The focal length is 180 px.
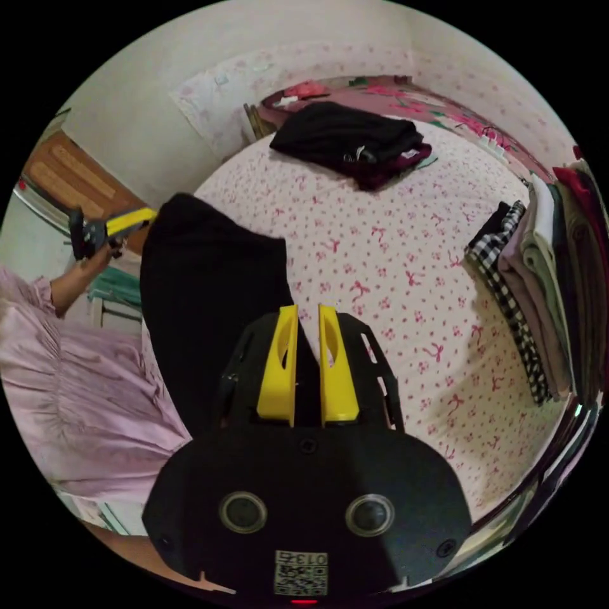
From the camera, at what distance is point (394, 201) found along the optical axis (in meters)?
0.253

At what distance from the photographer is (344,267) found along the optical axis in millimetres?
245

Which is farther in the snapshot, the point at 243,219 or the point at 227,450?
the point at 243,219

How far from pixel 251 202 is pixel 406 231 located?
305 mm

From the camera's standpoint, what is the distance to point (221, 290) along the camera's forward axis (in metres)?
0.259

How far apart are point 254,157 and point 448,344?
0.611 metres

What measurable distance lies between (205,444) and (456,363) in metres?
0.270

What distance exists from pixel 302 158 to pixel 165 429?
63.6 cm

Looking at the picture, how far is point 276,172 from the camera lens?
13.31 inches

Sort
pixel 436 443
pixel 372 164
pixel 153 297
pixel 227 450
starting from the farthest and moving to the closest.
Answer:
pixel 153 297 → pixel 372 164 → pixel 436 443 → pixel 227 450

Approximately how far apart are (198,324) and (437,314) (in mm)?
352

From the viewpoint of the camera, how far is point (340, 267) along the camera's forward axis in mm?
246

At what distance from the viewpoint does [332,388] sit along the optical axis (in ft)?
0.225

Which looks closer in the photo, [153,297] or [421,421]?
[421,421]

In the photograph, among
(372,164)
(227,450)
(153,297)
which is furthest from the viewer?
(153,297)

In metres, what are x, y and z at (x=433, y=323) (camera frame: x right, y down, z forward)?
(0.168, 0.019, 0.198)

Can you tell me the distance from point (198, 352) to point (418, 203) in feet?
1.448

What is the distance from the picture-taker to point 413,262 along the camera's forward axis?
0.732ft

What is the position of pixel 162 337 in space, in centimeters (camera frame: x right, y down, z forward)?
(-26.2, 5.3, 26.1)

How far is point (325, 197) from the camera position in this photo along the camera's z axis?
0.935 ft

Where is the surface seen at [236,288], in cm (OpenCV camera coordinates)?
(-10.5, -3.1, 25.5)

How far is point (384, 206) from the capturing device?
255 mm

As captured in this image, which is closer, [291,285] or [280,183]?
[291,285]
